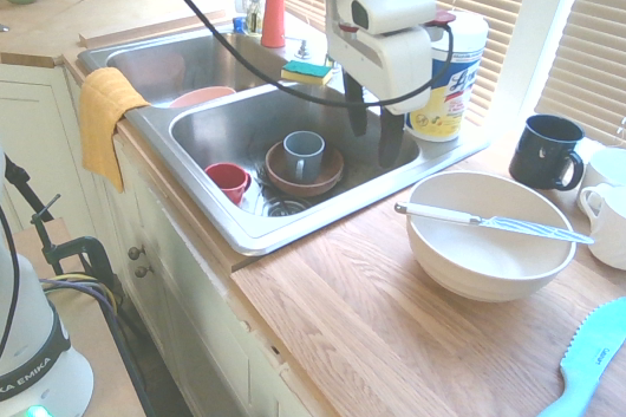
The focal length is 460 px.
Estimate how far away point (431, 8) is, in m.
0.42
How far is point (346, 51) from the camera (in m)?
0.54
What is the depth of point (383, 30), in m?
0.42
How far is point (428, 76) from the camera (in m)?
0.44
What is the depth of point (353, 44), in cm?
51.7
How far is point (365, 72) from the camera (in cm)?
50.4
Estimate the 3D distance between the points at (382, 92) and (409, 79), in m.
0.04
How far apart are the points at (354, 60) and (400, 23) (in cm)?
10.8
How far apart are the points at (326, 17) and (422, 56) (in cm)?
18.4
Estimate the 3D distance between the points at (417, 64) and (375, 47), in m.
0.05
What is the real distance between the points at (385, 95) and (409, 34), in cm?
6.4
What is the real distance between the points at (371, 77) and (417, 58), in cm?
6.6
